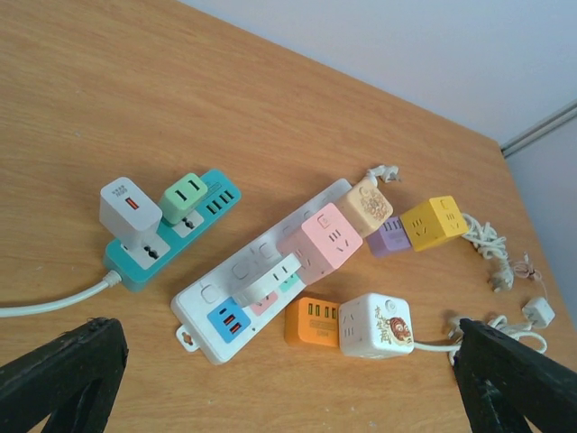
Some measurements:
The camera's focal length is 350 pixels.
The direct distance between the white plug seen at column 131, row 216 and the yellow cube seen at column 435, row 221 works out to 381 millimeters.
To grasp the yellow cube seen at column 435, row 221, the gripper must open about 80 millimeters.
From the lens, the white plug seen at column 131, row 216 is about 290 millimeters away.
